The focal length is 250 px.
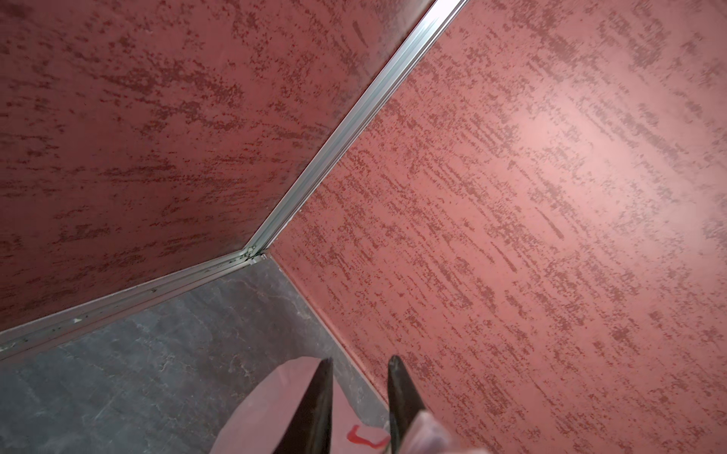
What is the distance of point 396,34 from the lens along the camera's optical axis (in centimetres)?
41.1

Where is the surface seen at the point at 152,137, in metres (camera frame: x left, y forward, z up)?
(0.198, 0.243, 0.078)

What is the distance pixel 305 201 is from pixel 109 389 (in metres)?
0.405

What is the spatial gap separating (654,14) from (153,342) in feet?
2.604

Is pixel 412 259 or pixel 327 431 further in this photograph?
pixel 412 259

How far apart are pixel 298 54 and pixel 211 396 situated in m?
0.427

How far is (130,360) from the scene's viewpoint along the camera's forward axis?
0.313m

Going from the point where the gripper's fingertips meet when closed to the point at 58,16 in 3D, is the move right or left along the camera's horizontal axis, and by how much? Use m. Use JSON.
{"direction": "left", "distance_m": 0.173}

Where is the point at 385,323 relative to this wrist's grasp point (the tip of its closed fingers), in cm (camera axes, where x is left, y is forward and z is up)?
(-5.6, 46.9, -15.0)

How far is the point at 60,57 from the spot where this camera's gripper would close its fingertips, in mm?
248

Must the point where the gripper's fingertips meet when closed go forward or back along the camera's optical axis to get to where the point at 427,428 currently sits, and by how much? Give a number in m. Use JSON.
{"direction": "back", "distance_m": 0.031}

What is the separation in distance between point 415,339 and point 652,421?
0.390m

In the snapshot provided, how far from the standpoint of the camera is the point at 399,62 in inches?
17.77

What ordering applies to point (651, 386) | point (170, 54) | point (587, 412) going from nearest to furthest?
point (170, 54)
point (651, 386)
point (587, 412)

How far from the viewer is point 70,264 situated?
286 mm

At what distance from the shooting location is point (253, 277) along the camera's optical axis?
1.744 feet

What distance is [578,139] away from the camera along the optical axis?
0.396 m

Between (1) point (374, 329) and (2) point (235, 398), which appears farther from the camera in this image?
(1) point (374, 329)

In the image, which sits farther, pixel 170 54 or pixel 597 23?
pixel 597 23

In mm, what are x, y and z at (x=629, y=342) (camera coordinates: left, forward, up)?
(-435, 411, -176)

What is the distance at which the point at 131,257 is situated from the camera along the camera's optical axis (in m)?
0.351

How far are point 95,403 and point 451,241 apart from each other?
0.526 metres

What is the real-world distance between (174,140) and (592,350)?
669 mm

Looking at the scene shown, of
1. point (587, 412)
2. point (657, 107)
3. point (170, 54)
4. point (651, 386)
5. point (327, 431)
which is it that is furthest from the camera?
point (587, 412)

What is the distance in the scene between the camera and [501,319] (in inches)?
18.73

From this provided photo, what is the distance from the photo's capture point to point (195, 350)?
370 millimetres

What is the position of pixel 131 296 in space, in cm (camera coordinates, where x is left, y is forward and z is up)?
(35.6, 39.5, -10.3)
